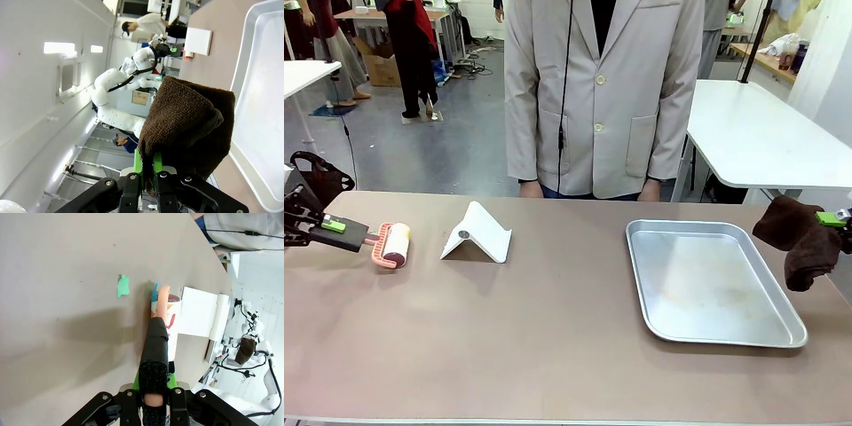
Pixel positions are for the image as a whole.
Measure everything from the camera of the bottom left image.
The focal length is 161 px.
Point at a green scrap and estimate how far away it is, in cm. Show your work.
Position in the image: (123, 286)
Edges: (123, 274), (123, 295)
Span in the image = 295 - 274 = 21 px
True span ≈ 2.5 cm
Depth = focal length * true span / span in the image = 161 * 2.5 / 21 = 19.2 cm
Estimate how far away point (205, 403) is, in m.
0.082
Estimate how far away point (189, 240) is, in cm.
30.7
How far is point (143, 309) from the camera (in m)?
0.233
